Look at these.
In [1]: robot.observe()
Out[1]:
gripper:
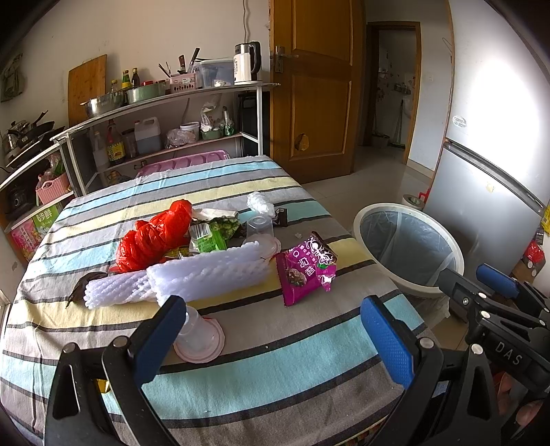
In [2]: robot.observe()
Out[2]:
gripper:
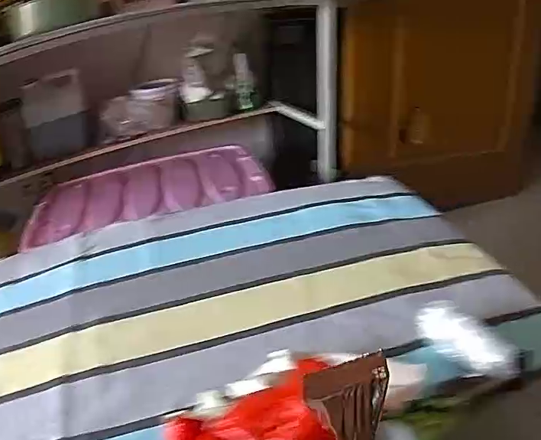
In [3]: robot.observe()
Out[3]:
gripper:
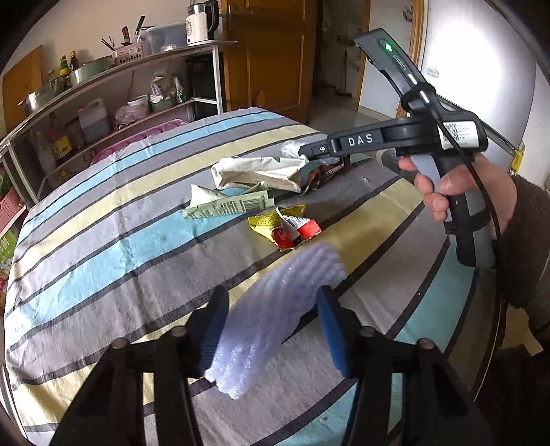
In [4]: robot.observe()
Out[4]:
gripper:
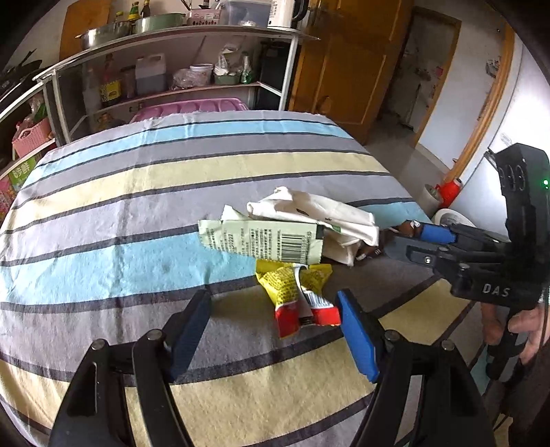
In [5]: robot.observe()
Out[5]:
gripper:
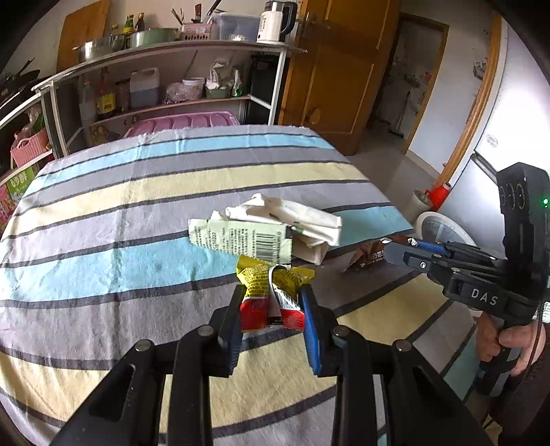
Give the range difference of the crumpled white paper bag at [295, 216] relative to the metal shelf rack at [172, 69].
-62.7 cm

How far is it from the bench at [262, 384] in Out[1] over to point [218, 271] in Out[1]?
9.7 cm

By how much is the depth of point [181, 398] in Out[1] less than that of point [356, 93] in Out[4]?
95.3 cm

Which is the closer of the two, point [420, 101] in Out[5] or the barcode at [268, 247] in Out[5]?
the barcode at [268, 247] in Out[5]

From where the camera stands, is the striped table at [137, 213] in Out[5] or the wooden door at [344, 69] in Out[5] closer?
the striped table

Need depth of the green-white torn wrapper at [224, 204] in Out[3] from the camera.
17.9 cm

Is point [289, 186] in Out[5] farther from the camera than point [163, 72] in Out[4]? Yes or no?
no

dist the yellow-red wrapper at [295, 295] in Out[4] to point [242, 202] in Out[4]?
10.0 cm

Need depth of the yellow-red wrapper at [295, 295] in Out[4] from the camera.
10.8 cm

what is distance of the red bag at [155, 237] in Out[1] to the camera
19.6 cm

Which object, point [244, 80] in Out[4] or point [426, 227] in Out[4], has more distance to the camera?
point [244, 80] in Out[4]

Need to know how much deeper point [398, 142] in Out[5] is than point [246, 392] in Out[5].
233.5 cm

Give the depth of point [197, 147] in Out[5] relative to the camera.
27.8 cm

